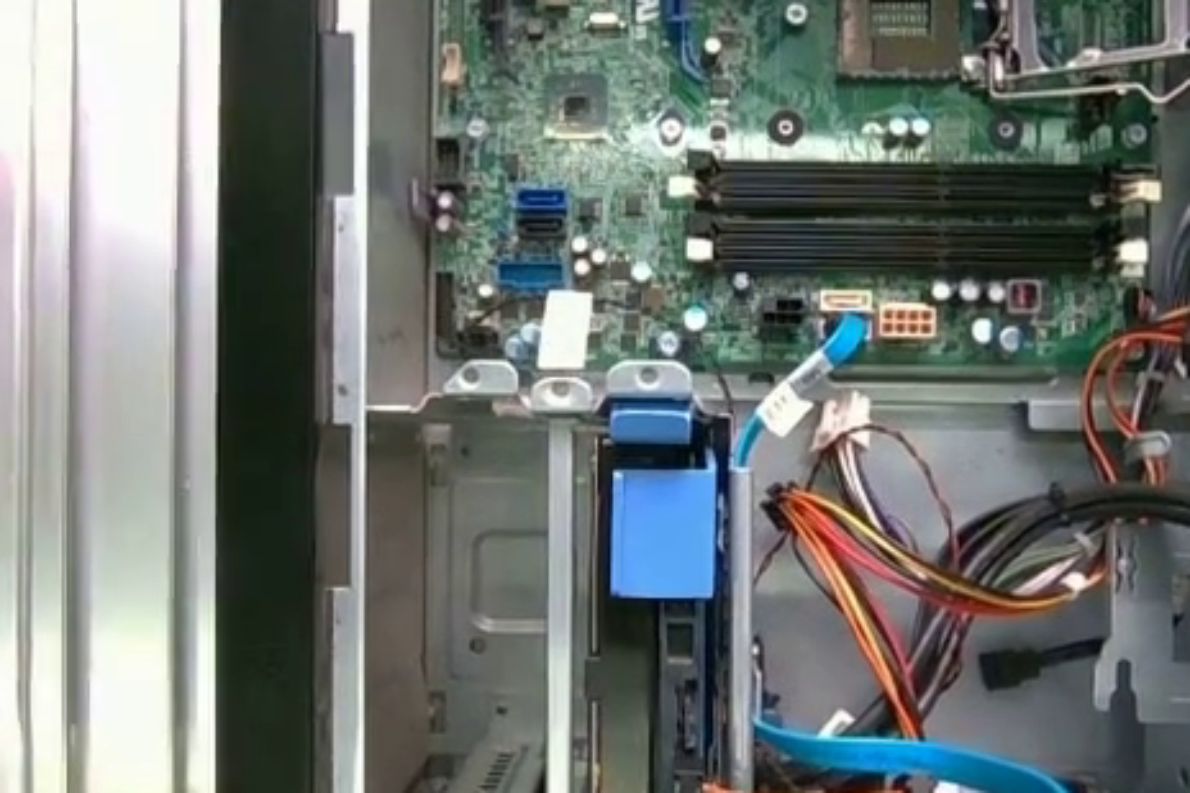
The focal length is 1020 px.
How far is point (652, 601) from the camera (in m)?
0.210
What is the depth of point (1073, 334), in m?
0.344
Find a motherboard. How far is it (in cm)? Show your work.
Pixel: (721, 119)
Edges: (437, 96), (1137, 96)
Span in the image = 1137 − 437 = 700 px
Physical span ≈ 23.8 cm
Distance = focal length × physical span ÷ span in the image = 1020 × 23.8 ÷ 700 = 34.7 cm
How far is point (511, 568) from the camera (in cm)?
36.2
